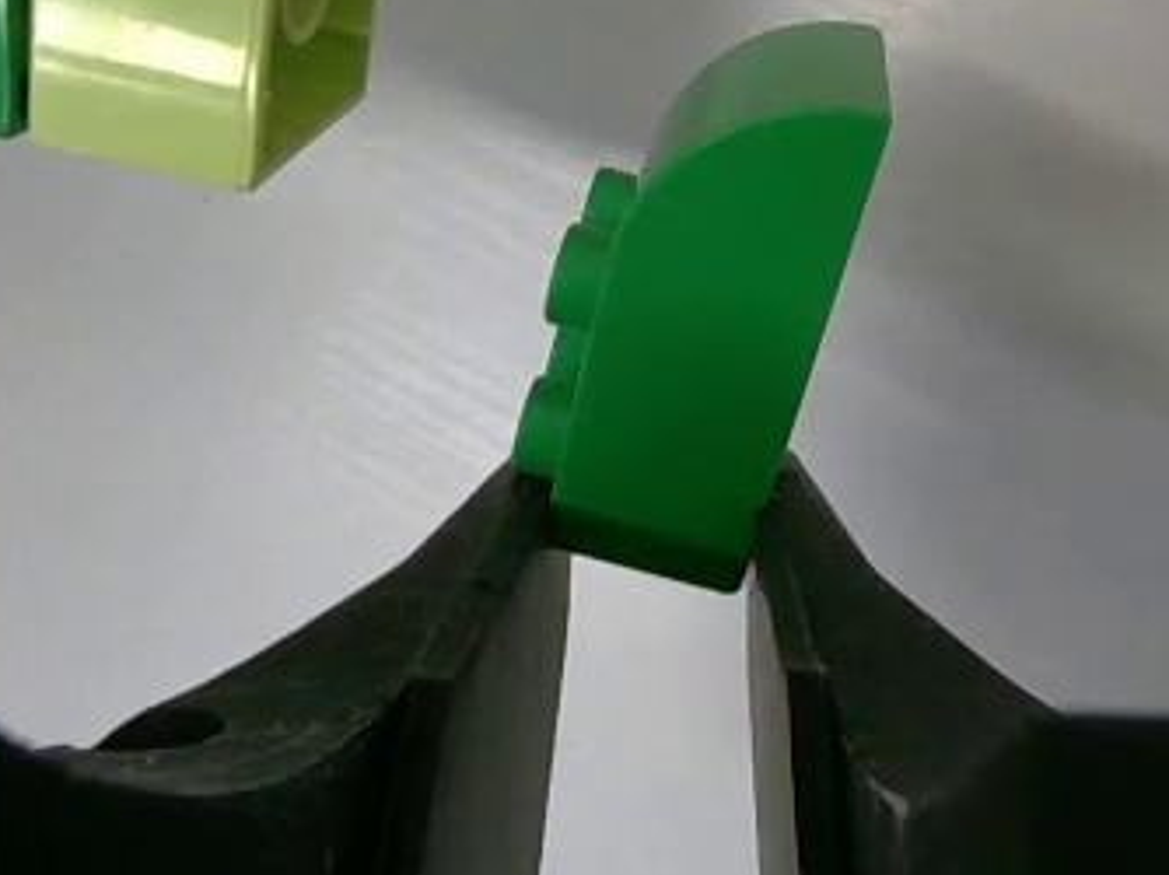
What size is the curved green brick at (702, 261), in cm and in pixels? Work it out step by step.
True span: about 5.2 cm
Endpoints: (605, 558), (778, 29)
Span in pixels = sqrt((778 - 605)^2 + (558 - 29)^2) = 557 px
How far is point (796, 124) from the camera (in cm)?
10.8
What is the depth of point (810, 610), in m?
0.097
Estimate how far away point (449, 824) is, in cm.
8.6
